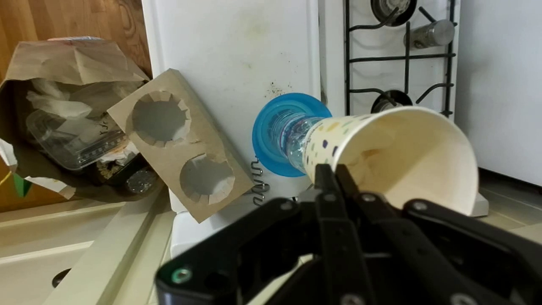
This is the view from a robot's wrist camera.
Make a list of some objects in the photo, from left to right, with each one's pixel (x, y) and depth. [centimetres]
- brown paper bag: [68, 62]; 61.5 cm
- clear plastic container: [74, 144]; 70.3 cm
- metal spring: [260, 187]; 56.9 cm
- blue plastic bowl: [270, 155]; 44.5 cm
- clear plastic bottle: [289, 130]; 34.7 cm
- gas stove: [398, 53]; 63.6 cm
- small glass jar: [438, 33]; 56.2 cm

